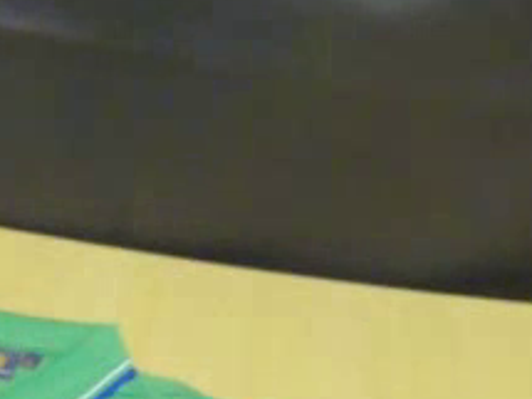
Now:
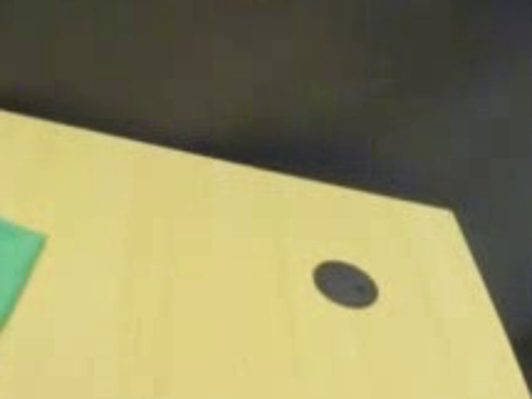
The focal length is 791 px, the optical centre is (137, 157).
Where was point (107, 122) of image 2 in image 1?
[339, 264]
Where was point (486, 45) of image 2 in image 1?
out of view
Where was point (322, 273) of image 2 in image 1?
out of view
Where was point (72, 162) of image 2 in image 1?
[305, 319]
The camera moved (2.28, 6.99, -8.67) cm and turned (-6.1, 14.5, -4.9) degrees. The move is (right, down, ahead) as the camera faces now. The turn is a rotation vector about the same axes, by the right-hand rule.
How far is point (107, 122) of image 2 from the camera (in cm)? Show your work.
Match in image 1: (339, 264)
Lens distortion: too large to triangulate
Depth ≈ 70.4 cm
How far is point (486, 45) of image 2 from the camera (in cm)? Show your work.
Match in image 1: out of view, so can't triangulate
Depth ≈ 61.8 cm
